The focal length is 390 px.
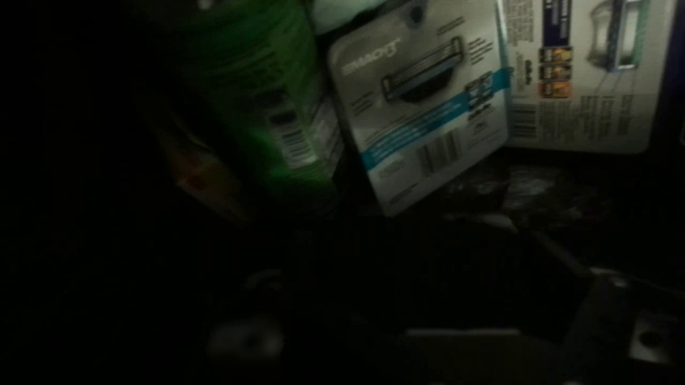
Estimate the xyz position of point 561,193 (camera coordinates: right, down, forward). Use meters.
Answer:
(0.152, 0.000, 0.276)

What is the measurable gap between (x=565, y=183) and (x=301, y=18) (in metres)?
0.215

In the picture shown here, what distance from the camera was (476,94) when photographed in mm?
228

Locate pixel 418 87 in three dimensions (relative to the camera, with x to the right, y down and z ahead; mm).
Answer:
(40, -58, 212)

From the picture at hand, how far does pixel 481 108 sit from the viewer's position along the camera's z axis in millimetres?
234

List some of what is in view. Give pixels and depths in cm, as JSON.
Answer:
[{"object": "tilted razor package", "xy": [422, 107], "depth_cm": 21.8}, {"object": "green container", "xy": [284, 133], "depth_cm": 19.2}]

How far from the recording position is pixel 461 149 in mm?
243

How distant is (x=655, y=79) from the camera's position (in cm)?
19.5

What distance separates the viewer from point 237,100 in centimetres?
17.0

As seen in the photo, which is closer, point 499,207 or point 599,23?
point 599,23

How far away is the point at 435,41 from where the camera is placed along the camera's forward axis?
20.3 cm

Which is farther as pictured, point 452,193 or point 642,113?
point 452,193

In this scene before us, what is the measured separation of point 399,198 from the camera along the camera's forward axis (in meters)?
0.243

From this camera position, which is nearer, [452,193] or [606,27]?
[606,27]

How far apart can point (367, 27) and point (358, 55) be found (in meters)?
0.013

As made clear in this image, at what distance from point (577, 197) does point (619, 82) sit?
0.095m

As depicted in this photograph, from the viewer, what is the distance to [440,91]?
21.8 centimetres

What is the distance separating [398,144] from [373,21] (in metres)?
0.068
